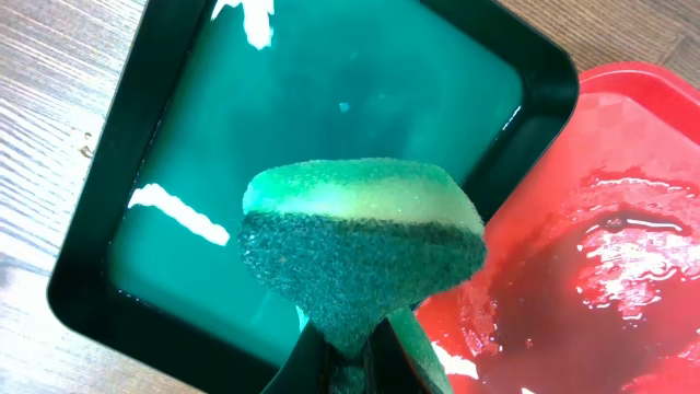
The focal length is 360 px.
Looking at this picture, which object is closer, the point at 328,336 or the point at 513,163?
the point at 328,336

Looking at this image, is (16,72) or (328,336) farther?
(16,72)

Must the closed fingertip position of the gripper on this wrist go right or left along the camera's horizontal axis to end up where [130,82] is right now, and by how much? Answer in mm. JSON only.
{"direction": "left", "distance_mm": 104}

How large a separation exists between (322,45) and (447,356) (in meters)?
0.223

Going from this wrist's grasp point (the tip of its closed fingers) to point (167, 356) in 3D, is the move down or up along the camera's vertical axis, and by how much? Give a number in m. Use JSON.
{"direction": "down", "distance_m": 0.070}

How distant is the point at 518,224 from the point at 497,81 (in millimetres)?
88

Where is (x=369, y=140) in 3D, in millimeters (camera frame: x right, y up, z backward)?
(10, 33, -204)

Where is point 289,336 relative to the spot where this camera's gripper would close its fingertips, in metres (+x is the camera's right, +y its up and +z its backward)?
(-0.043, -0.065, -0.156)

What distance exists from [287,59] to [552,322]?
24.1cm

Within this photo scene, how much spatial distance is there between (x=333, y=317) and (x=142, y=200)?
198 mm

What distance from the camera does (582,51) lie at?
7.43 inches

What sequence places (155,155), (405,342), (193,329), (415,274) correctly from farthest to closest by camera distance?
(193,329) > (155,155) > (405,342) > (415,274)

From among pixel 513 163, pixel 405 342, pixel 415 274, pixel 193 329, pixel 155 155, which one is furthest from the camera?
pixel 193 329

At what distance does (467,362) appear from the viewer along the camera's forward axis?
0.840ft

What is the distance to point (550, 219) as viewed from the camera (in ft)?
0.713

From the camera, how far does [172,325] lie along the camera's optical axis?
247 millimetres

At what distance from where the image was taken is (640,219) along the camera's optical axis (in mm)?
215

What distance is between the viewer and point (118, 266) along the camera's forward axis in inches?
9.33

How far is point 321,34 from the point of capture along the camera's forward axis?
0.614 ft

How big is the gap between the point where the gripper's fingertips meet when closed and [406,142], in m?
0.131

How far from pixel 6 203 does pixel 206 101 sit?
0.156 m

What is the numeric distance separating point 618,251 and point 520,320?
0.076m

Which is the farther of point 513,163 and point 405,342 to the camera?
point 513,163

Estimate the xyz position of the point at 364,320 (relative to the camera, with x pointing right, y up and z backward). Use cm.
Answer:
(0.3, -2.5, -7.1)

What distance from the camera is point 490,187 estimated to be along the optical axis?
193 millimetres

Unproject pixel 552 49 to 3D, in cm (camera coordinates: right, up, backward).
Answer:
(8.6, 6.3, -15.0)

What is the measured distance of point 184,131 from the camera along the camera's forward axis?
0.207 meters
